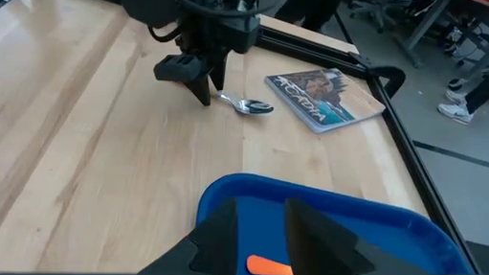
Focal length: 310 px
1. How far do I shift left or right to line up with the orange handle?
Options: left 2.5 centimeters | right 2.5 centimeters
right 2.5 centimeters
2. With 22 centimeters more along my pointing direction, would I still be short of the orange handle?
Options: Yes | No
No
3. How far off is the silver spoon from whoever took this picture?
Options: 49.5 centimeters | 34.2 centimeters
49.5 centimeters
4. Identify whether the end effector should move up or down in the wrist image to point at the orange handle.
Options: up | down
down
